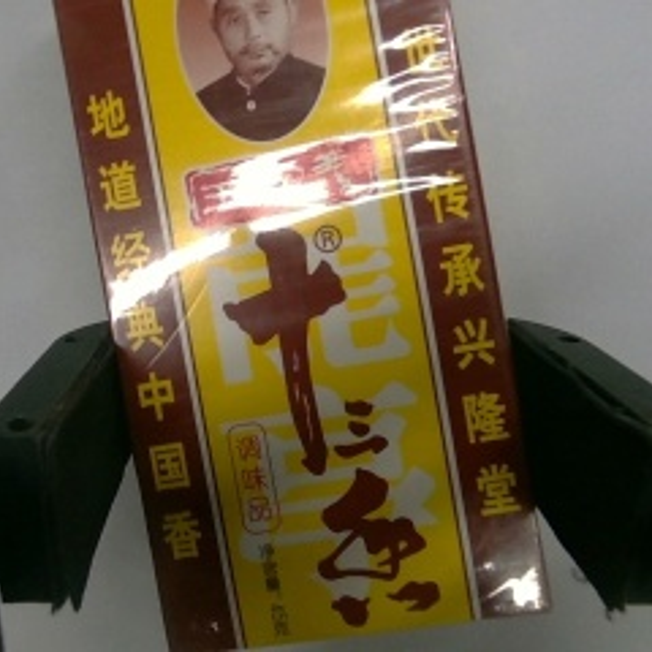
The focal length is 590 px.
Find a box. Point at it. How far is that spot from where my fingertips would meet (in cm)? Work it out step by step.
Where the fingertips would meet: pixel (301, 365), depth ≈ 11.4 cm
Box: pixel (275, 139), depth ≈ 8.8 cm
Forward = object depth - fingertip depth = 8.8 - 11.4 = -2.6 cm
Right of the fingertips ≈ -0.6 cm
Down from the fingertips ≈ -3.5 cm
Distance = √(forward² + right² + down²) = √((-2.6)² + (-0.6)² + (-3.5)²) = 4.4 cm
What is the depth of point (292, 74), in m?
0.088
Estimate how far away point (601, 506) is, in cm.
6.9
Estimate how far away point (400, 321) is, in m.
0.087
